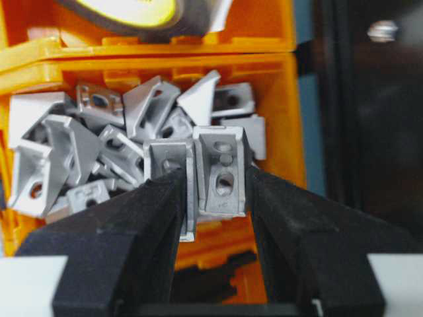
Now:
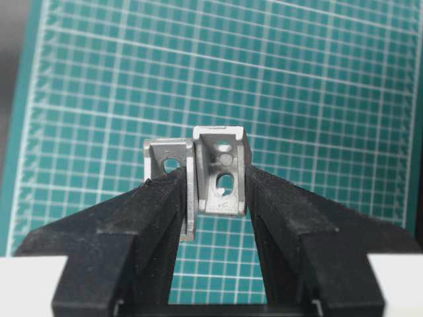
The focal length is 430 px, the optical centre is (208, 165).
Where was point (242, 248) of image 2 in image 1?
out of view
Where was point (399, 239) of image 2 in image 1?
on the gripper
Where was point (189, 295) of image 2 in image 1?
out of view
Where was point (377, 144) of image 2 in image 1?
out of view
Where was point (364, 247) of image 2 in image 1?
on the gripper
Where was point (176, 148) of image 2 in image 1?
moved
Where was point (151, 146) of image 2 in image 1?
moved
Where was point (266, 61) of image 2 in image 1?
out of view
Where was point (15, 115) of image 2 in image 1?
out of view
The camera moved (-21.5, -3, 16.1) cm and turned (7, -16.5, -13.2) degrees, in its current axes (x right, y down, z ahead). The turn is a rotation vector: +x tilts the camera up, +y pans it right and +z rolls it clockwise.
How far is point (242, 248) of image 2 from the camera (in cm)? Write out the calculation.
In image 1: out of view, so can't triangulate
Depth by eye ≈ 29.0 cm
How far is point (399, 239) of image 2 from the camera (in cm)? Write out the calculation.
In image 1: it moves with the camera, so can't triangulate
Depth by eye ≈ 8.1 cm
